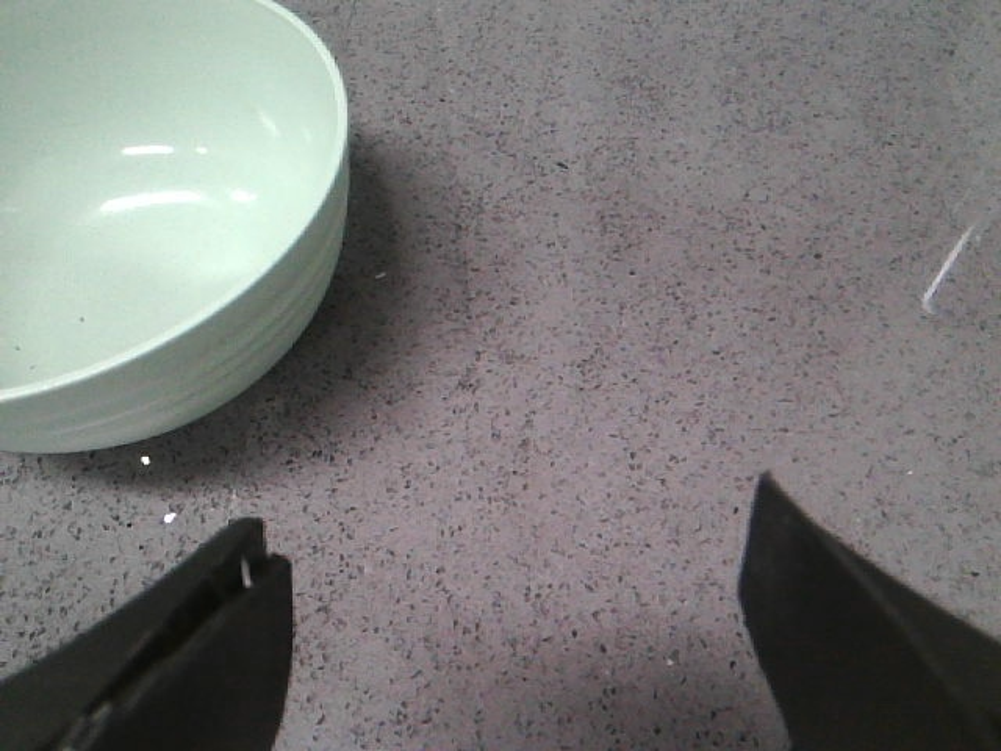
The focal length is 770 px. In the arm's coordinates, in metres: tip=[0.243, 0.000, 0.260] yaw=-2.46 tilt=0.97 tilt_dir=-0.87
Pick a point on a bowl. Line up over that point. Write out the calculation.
Bowl: at (175, 132)
Where the gripper would land: (532, 737)
Error right in the image ≈ -0.148 m
Error up in the image ≈ 0.236 m
Image right, in the arm's axes = (cos(yaw), sin(yaw)) = (cos(-2.46), sin(-2.46)) = (-0.777, -0.630)
Image up, in the arm's axes = (-sin(yaw), cos(yaw)) = (0.630, -0.777)
Move = error right * image right + error up * image up = -0.148 * (-0.777, -0.630) + 0.236 * (0.630, -0.777) = (0.264, -0.090) m
New position = tip + move = (0.243, 0.000) + (0.264, -0.090) = (0.507, -0.090) m
Length of the move = sqrt(0.264^2 + (-0.090)^2) = 0.279 m
Already lined up (within 0.02 m)? 0.279 >= 0.02, so no
